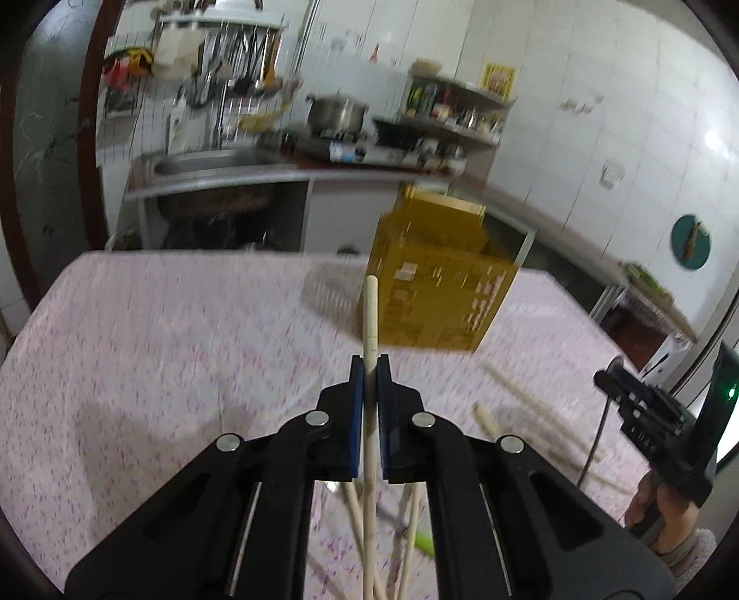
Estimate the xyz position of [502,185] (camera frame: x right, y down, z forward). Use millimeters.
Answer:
(949, -779, 1769)

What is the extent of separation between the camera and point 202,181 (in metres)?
0.65

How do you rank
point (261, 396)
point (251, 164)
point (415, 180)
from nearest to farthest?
point (261, 396), point (251, 164), point (415, 180)

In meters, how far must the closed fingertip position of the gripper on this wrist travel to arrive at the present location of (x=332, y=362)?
0.16

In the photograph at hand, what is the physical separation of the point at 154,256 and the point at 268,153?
0.87m

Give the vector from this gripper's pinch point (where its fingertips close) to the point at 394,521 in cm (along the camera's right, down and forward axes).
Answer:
(1.9, 13.7, 3.5)

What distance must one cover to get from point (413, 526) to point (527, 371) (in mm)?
262

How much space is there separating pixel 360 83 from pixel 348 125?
587 millimetres

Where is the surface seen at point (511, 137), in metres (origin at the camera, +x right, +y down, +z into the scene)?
(0.996, -1.100, 1.592)

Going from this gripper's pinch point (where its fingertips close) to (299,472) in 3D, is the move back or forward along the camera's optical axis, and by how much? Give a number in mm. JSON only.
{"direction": "back", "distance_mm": 76}

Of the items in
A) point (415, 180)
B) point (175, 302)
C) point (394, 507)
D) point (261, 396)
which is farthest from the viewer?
point (415, 180)

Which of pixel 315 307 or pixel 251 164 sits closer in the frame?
pixel 315 307

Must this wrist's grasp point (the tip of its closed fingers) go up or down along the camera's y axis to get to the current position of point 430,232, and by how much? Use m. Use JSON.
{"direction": "up", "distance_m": 0.109}

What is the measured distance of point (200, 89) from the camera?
0.66 meters

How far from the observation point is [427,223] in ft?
1.05

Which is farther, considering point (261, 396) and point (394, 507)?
point (261, 396)

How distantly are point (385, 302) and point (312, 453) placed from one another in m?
0.23

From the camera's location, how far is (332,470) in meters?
0.06

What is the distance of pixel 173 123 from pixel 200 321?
1100 mm

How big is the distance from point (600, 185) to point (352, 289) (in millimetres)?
1826

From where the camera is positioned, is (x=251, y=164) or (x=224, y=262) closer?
(x=224, y=262)

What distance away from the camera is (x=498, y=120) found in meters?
1.56

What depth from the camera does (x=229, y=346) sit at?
0.26 meters

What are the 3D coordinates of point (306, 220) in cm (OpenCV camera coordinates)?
(-23.0, -27.6, 102.0)

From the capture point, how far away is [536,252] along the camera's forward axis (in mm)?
1264

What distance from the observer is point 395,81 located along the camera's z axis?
4.778 feet

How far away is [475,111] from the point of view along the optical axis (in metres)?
1.52
